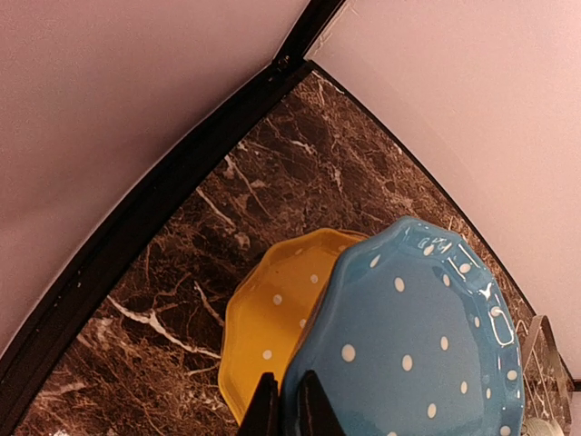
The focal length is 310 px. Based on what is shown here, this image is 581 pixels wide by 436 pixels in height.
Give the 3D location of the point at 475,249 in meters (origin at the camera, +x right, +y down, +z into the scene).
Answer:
(0.292, 0.046, 0.411)

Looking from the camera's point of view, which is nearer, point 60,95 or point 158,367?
point 60,95

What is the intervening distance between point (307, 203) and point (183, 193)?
0.119 metres

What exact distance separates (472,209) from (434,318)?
0.366m

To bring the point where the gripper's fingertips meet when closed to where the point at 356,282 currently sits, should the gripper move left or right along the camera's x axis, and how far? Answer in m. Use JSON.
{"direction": "right", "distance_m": 0.030}

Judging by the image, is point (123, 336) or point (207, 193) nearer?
point (123, 336)

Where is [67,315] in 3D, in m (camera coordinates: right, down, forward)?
(-0.168, 0.075, 0.195)

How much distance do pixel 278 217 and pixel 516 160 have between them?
32.7 centimetres

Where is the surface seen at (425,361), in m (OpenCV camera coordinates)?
(0.072, 0.071, 0.135)

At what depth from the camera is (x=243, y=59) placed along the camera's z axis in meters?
0.287

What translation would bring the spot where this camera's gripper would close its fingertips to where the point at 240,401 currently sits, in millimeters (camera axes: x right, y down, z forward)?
(-30, 63, 84)

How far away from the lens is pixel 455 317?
157 millimetres

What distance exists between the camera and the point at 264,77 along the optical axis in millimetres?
358

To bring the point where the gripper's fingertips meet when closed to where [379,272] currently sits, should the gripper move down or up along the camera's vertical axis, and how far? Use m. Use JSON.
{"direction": "up", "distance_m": 0.029}

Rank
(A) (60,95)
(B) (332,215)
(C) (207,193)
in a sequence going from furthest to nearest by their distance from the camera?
(B) (332,215)
(C) (207,193)
(A) (60,95)

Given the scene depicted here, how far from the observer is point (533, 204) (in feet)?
1.168

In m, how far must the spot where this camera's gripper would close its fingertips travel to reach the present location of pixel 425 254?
0.107

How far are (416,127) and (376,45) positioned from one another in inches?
4.98

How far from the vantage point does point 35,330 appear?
18.1cm

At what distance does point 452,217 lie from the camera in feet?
1.326

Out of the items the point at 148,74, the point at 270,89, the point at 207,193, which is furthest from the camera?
the point at 270,89

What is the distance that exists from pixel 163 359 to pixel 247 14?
280 millimetres

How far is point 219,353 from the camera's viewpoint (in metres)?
0.233

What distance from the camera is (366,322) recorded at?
0.422ft

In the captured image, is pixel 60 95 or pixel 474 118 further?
pixel 474 118

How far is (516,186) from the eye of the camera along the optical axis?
35.6 centimetres
